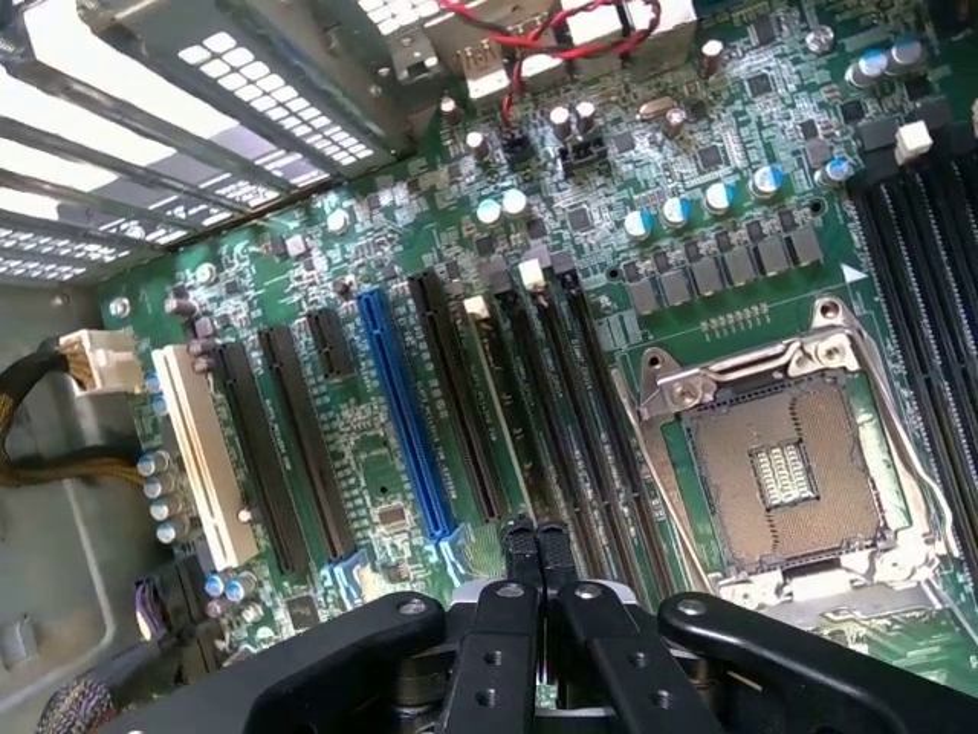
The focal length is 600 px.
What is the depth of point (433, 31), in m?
0.180
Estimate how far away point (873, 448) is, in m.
0.189
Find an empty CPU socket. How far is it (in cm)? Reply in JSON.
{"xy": [789, 467], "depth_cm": 19.5}
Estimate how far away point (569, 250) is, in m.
0.206
